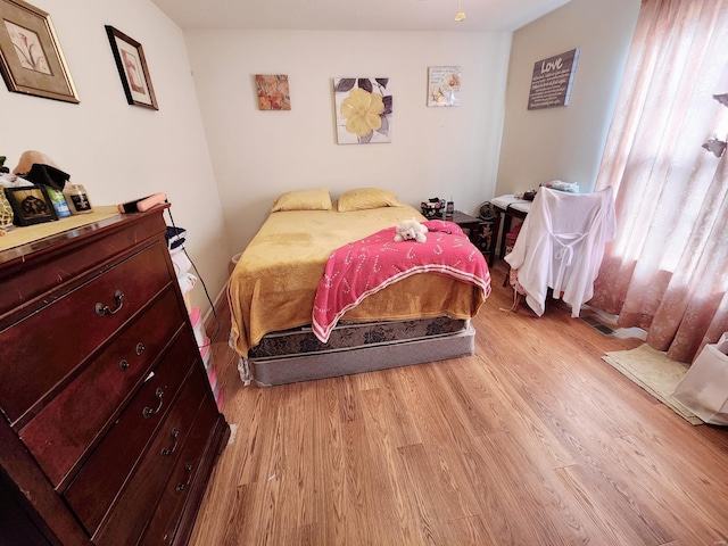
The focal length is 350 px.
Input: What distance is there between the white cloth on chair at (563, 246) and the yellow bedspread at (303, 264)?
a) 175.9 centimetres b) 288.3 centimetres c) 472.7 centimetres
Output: a
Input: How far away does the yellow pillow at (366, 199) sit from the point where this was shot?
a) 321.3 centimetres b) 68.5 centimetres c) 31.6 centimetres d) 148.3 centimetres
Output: a
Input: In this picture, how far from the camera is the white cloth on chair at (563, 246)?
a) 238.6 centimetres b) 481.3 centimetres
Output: a
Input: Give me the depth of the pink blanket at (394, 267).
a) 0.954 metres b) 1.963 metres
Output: b
